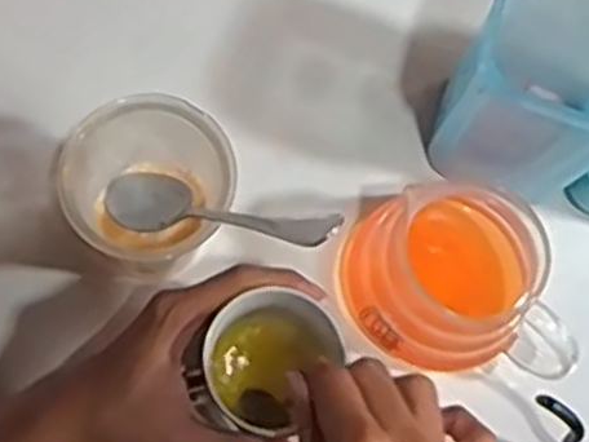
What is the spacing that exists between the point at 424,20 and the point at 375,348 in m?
0.22

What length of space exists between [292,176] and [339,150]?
0.114ft

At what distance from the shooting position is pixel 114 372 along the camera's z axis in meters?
0.46

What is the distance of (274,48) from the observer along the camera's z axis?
1.984ft

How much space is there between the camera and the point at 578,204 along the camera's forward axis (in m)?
0.59

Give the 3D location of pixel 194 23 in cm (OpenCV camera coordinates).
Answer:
(-7.4, -14.4, 66.7)

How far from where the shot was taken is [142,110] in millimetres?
485

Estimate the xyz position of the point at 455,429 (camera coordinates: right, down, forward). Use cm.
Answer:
(6.7, 8.8, 42.4)

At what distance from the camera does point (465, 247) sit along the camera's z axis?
57.3 cm

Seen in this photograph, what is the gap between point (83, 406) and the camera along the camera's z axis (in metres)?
0.46

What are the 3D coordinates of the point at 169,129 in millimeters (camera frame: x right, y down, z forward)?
(-73, -53, 533)

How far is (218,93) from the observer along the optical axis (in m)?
0.60

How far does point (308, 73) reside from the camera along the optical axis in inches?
23.79

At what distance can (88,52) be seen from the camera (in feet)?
2.09
